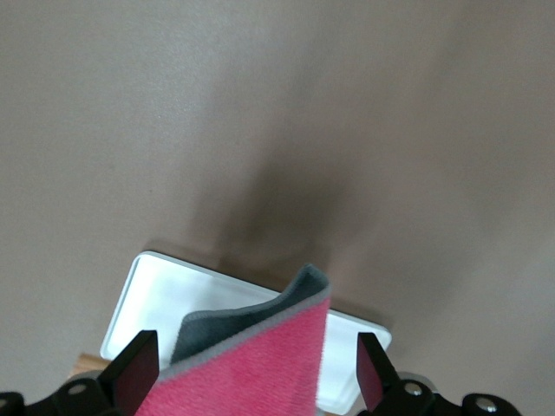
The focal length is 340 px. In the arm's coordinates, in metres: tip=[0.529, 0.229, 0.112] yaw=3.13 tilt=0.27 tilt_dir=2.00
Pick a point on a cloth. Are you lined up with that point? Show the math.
Cloth: pixel (244, 361)
Where the gripper would land: (257, 321)
Offset right in the picture: about -0.008 m
Offset up in the picture: about -0.019 m
Picture right, in the arm's axes = (cos(yaw), sin(yaw)) = (cos(3.13), sin(3.13)) = (-1.000, 0.012)
Picture up, in the arm's axes = (-sin(yaw), cos(yaw)) = (-0.012, -1.000)
Move = offset right * picture right + offset up * picture up = -0.008 * (-1.000, 0.012) + (-0.019) * (-0.012, -1.000) = (0.008, 0.019) m
New position = tip + move = (0.529, 0.229) + (0.008, 0.019) = (0.537, 0.248) m
Distance to move = sqrt(0.008^2 + 0.019^2) = 0.021 m
Lined up (within 0.02 m)? 0.021 >= 0.02, so no
